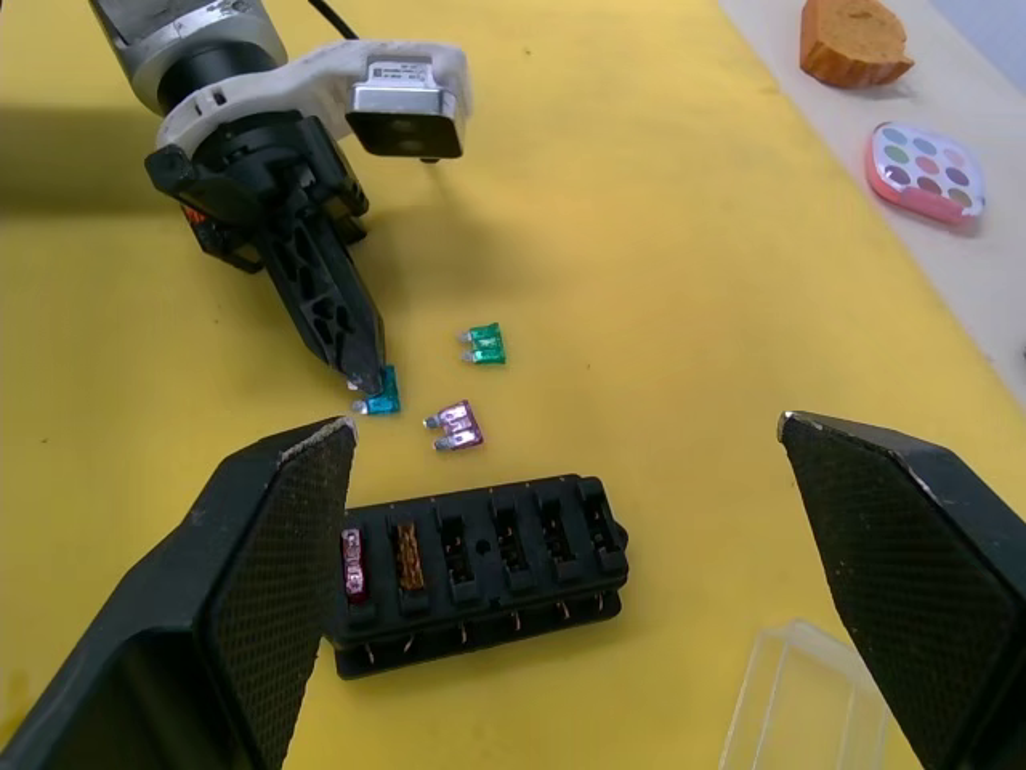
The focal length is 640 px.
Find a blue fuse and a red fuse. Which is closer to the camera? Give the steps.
Blue fuse: at (387, 401), depth ≈ 23.7 cm
Red fuse: at (355, 573), depth ≈ 17.5 cm
Depths: 17.5 < 23.7
Answer: red fuse
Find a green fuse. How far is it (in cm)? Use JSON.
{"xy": [486, 337], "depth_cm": 26.1}
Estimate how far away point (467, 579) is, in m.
0.18
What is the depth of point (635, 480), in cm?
24.6
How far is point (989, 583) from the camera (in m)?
0.06
